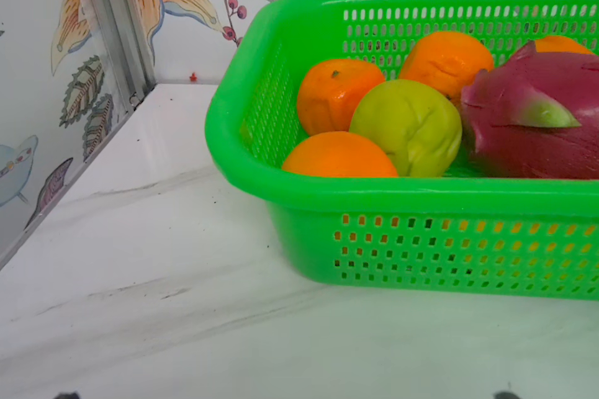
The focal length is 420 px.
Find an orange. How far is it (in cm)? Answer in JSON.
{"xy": [335, 85], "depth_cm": 32.7}
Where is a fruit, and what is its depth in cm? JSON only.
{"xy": [405, 116], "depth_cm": 26.2}
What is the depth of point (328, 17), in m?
0.360
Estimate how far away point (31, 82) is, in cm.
37.4
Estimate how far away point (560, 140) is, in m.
0.231
